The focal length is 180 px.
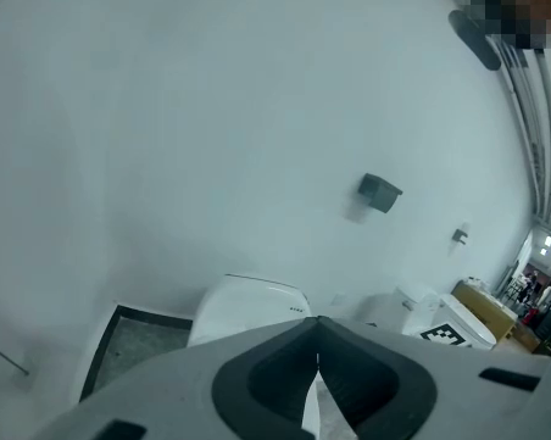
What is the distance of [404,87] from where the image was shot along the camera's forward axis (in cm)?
63.4

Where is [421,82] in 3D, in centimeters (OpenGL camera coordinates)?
(69.2, 71.8, -62.5)

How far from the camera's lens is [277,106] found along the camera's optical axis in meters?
0.632

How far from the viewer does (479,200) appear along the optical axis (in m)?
1.002

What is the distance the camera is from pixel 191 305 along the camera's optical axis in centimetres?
90.1

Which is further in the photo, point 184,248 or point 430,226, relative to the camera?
point 430,226

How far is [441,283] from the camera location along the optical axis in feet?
4.321

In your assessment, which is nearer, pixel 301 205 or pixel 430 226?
pixel 301 205

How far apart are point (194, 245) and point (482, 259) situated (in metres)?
2.966

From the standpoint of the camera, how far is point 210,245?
79.7cm

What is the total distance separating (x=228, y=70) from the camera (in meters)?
0.558

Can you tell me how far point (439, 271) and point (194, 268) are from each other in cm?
188.8

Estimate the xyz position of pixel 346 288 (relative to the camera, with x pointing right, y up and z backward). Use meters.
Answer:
(0.431, -0.426, -1.036)

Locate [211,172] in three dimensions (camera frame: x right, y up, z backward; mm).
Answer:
(-244, 179, -691)

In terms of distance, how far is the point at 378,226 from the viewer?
90.2 centimetres

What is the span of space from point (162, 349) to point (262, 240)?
792 mm

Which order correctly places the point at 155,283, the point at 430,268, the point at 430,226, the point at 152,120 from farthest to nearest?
1. the point at 430,268
2. the point at 430,226
3. the point at 155,283
4. the point at 152,120

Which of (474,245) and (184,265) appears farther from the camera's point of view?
(474,245)

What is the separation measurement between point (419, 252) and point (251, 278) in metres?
1.198

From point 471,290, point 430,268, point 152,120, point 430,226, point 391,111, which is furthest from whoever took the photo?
point 471,290

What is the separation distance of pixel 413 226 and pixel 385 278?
409 millimetres

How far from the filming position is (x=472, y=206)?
1.009m

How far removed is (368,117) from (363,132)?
2.77 inches
